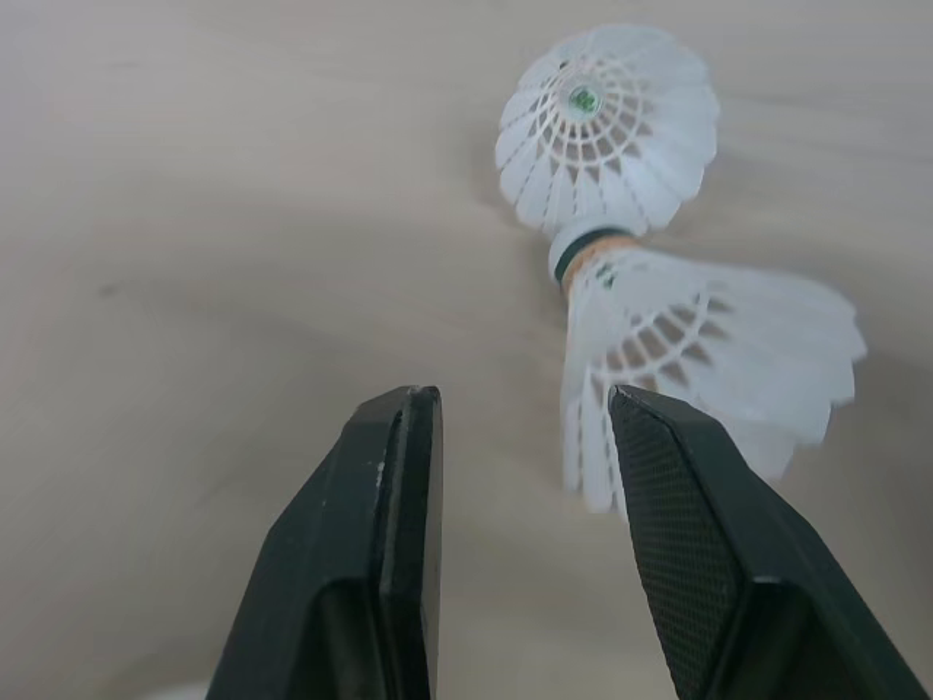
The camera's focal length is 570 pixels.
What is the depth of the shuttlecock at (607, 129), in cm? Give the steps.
Real size ≈ 6.6 cm
Edge pixels: (501, 133), (715, 126)
Size in the image = √((715 − 501)² + (133 − 126)²) = 214 px
Distance from the camera = focal length × real size ÷ size in the image = 570 × 6.6 ÷ 214 = 17.6 cm
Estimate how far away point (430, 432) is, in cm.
8.0
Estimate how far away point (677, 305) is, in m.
0.141
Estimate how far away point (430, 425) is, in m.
0.082
